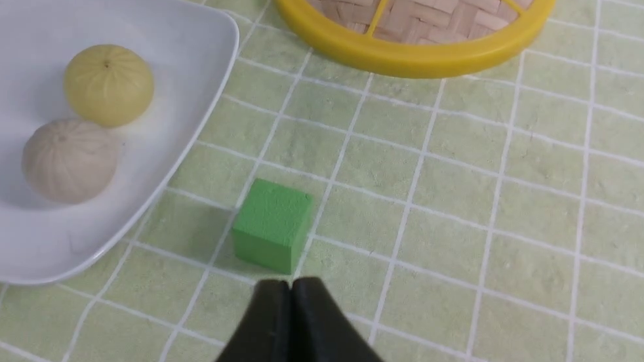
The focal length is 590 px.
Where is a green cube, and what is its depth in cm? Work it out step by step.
Location: (269, 228)
Opposite edges: (258, 264), (284, 187)
Size in the image = √((284 − 258)² + (264 − 187)²) = 81 px
True size ≈ 4.6 cm
Distance = focal length × true size ÷ size in the image = 590 × 4.6 ÷ 81 = 33.5 cm
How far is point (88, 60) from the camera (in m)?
0.372
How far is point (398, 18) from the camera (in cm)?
42.6
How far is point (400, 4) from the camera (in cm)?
43.0
